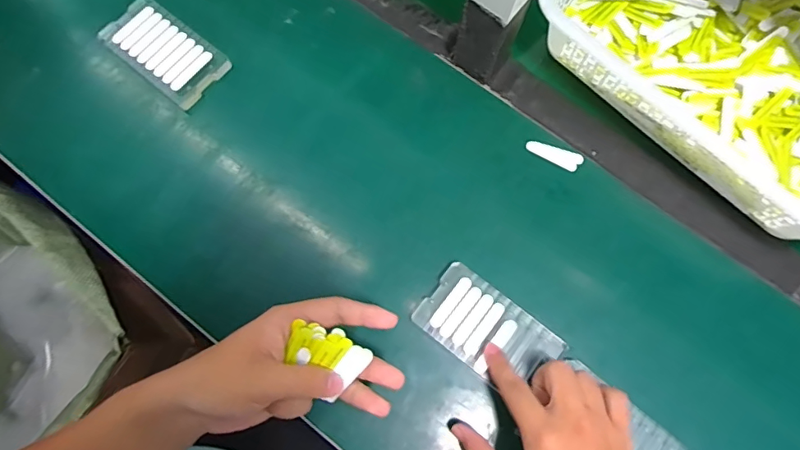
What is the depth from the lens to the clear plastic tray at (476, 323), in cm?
41.7
